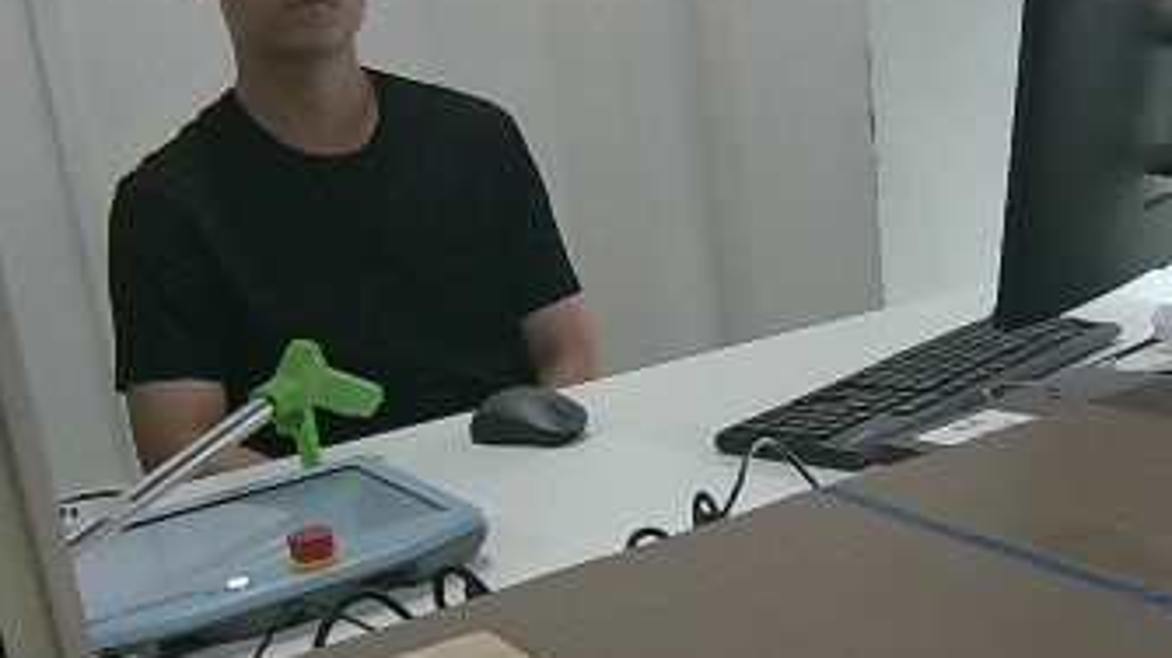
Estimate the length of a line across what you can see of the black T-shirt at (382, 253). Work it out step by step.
Physical size ≈ 46.1 cm
Edge pixels: (108, 287), (556, 233)
Size in the image = √((556 - 108)² + (287 - 233)²) = 451 px
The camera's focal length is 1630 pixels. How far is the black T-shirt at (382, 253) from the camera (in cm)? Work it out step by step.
Distance = focal length · physical size / size in the image = 1630 · 46.1 / 451 = 166.6 cm
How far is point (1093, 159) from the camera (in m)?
1.048
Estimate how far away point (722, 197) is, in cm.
267.3
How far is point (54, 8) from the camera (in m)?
2.304
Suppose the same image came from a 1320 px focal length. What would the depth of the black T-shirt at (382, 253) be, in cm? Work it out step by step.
Distance = focal length · physical size / size in the image = 1320 · 46.1 / 451 = 134.9 cm
